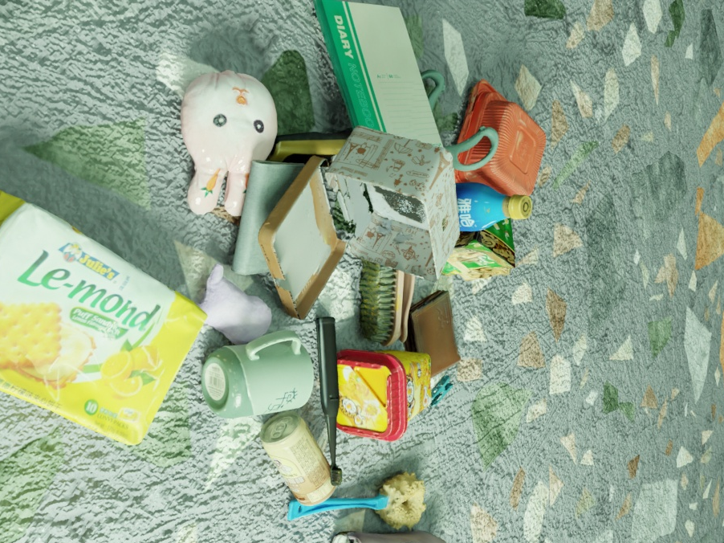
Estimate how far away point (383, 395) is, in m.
0.937
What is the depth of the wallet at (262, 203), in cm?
85.8
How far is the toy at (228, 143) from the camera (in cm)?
81.6
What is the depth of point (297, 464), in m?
0.893
